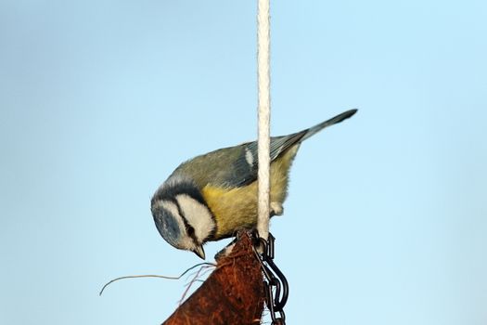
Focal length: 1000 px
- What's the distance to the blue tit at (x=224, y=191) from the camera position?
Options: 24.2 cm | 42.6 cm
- 42.6 cm
